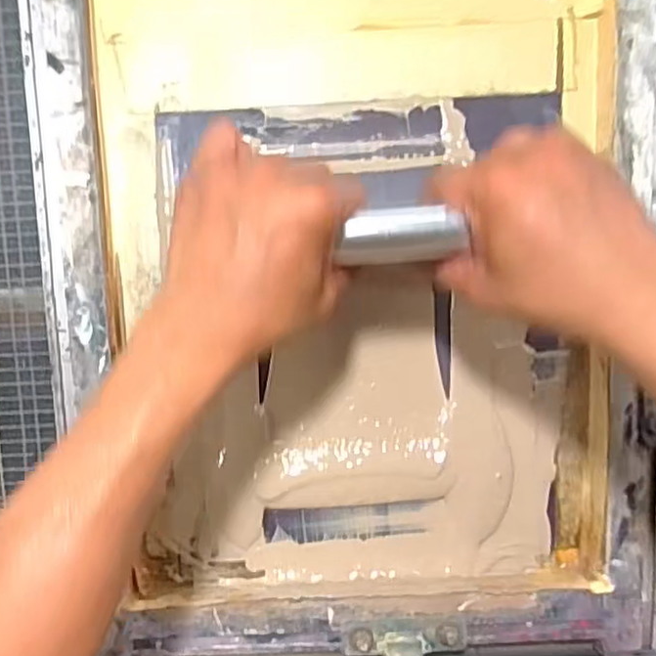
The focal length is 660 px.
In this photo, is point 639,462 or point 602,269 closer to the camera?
point 602,269

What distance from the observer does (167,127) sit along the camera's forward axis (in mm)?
453

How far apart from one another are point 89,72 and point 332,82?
15.4 centimetres

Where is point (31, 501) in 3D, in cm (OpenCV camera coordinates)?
(-12.9, 7.7, 27.3)

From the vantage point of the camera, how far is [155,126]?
1.481ft

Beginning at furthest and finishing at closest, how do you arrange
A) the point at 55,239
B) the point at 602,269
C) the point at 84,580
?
the point at 55,239 → the point at 602,269 → the point at 84,580

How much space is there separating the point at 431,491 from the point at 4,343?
31.3 centimetres

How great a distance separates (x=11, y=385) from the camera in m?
0.446

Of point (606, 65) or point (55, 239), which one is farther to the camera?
point (606, 65)

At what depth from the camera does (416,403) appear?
462 millimetres

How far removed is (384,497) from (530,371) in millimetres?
132

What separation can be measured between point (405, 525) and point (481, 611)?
0.076 meters

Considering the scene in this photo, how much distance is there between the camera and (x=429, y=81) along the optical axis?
0.463 meters

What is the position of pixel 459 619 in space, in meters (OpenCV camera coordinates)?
(0.088, 0.199, 0.431)

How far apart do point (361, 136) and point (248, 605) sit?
322 mm

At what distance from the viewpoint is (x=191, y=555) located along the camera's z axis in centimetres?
44.9

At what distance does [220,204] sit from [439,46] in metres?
0.226

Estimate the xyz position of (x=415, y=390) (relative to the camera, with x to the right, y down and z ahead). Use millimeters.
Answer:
(59, 48, 462)

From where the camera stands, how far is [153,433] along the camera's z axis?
28.9cm

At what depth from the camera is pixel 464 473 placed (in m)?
0.460

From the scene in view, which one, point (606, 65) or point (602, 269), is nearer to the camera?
point (602, 269)

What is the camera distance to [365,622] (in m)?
0.428

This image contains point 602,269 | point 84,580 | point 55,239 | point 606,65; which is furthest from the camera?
point 606,65
